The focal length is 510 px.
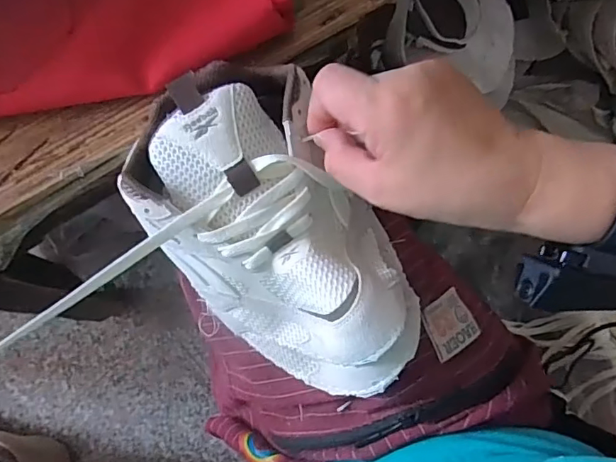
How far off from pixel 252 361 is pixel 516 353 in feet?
0.681

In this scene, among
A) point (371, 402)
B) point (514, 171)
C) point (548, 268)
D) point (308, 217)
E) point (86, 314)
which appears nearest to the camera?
point (514, 171)

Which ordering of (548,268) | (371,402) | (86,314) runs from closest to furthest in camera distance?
(548,268) < (371,402) < (86,314)

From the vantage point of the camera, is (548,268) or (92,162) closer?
(548,268)

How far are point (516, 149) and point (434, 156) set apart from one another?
0.136 ft

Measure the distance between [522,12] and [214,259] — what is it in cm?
64.2

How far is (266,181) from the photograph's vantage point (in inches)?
12.36

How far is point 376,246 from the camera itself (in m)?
0.353

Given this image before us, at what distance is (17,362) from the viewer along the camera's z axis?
77.6 cm

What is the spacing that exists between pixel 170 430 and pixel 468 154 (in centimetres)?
67.4

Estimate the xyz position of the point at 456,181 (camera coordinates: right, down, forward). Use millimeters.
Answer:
(75, -25, 259)

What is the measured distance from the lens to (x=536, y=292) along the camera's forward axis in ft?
0.951

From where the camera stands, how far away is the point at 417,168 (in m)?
0.262

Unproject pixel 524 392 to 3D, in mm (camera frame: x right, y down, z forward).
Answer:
(156, 117, 370)

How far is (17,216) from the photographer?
36.3 cm

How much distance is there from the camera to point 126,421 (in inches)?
30.21

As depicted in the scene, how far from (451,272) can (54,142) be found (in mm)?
318

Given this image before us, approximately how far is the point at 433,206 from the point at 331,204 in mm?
78

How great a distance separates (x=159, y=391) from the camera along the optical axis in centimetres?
77.8

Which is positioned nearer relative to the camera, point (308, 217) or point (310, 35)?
point (308, 217)

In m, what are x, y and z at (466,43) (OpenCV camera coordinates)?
(0.183, -0.218, 0.596)

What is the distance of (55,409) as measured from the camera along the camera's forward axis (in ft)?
2.521
